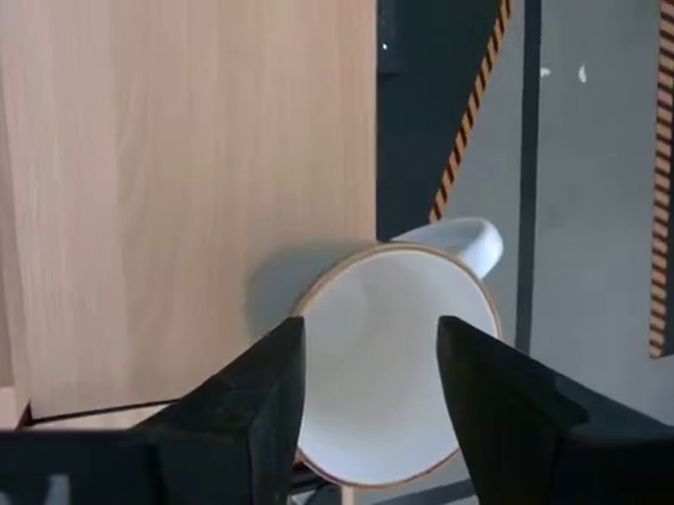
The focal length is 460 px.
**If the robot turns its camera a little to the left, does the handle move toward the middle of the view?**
no

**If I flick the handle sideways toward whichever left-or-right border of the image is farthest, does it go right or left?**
left

